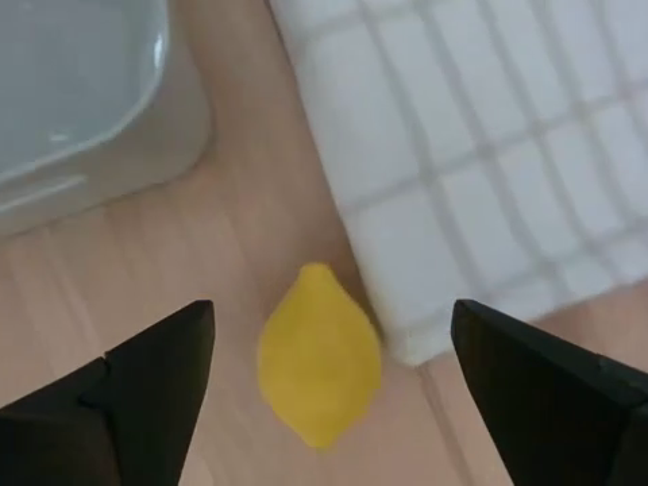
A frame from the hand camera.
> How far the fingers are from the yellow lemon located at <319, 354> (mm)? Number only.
39
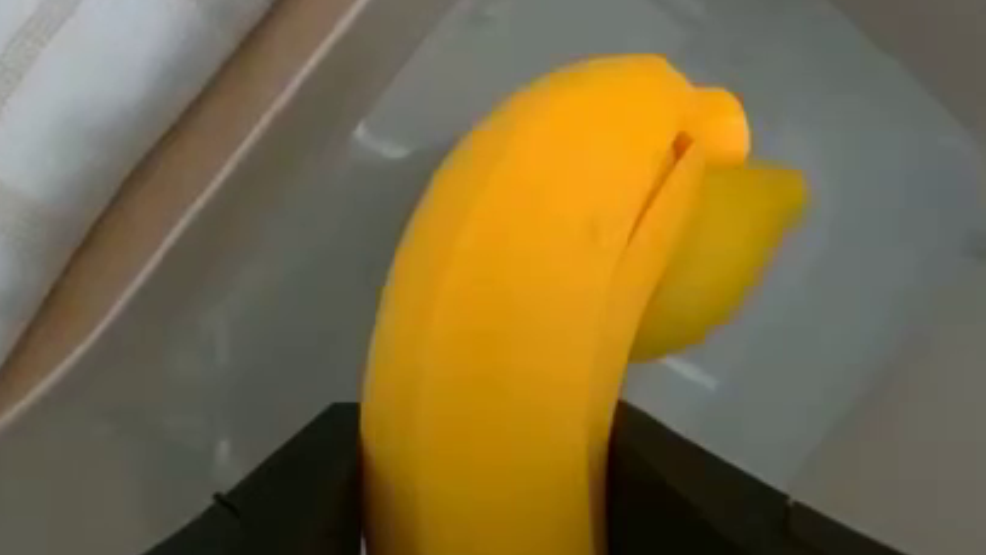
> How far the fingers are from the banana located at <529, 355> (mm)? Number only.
32
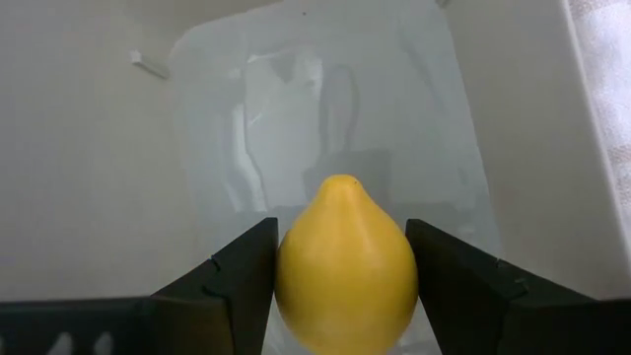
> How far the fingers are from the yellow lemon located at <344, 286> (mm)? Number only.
32
